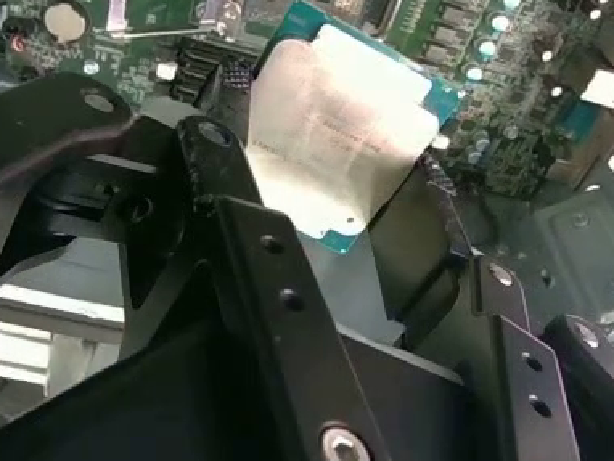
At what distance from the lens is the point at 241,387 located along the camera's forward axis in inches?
2.83

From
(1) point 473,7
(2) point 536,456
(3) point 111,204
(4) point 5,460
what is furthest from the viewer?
(1) point 473,7

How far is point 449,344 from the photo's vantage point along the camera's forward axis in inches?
4.32

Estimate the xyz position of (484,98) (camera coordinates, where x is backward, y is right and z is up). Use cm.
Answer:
(-33.8, 9.4, 7.0)

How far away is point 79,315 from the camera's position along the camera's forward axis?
0.742 feet

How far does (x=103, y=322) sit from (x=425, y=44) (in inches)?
7.98

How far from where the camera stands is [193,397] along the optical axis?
2.75 inches

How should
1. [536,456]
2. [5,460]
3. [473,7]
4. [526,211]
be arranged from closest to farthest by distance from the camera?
[5,460], [536,456], [473,7], [526,211]

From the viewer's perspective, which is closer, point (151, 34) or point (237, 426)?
point (237, 426)

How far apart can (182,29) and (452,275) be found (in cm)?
23.3

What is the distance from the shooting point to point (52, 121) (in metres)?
0.090

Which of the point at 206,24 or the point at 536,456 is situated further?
the point at 206,24

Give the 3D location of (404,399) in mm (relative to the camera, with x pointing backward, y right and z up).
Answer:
(-85, 12, -22)

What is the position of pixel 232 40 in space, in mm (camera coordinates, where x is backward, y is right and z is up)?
(-313, -38, 95)

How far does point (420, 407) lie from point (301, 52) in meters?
0.078

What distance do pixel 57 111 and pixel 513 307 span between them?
3.22 inches

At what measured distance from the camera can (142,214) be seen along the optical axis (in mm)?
108

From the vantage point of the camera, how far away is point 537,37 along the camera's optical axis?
12.43 inches

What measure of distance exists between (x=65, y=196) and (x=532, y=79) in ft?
0.944

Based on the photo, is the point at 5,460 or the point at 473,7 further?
the point at 473,7

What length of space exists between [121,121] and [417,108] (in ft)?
0.225

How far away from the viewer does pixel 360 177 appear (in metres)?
0.151

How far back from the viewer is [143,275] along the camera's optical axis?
4.18 inches
